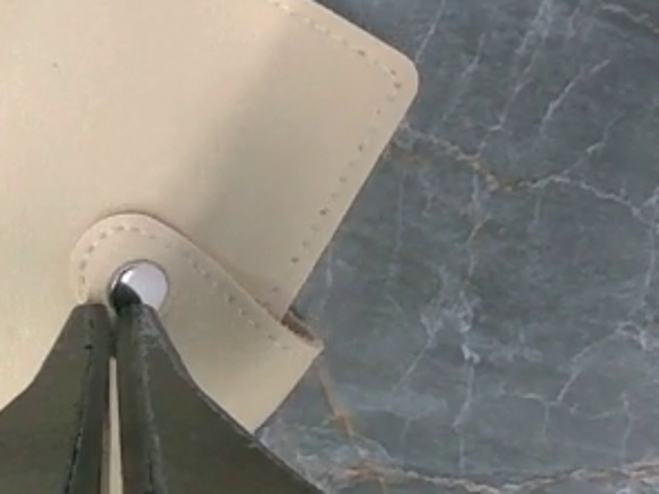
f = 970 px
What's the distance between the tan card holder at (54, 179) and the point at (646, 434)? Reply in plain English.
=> Looks like 0.116 metres.
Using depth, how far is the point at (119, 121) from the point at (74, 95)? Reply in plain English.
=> Roughly 0.008 metres in a straight line.
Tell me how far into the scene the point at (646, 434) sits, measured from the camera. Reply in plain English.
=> The depth is 0.190 metres.
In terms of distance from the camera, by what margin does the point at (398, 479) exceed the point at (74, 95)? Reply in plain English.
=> I'd say 0.036 metres.
